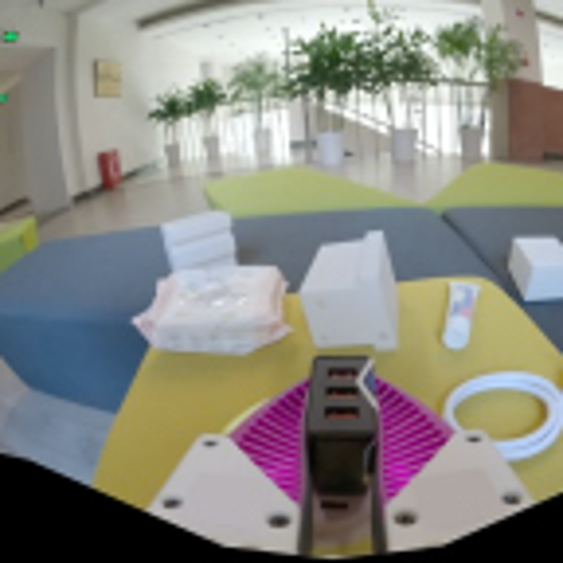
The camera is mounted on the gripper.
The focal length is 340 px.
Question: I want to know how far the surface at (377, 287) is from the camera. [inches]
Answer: 10.8 inches

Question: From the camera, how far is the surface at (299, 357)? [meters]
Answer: 0.310 meters

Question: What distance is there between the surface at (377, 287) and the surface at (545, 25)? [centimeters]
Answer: 736.1 centimeters

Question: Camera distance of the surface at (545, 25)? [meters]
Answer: 3.431 meters

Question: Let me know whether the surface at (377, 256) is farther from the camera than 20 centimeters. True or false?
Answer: True

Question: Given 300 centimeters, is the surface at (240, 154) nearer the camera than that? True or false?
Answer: False

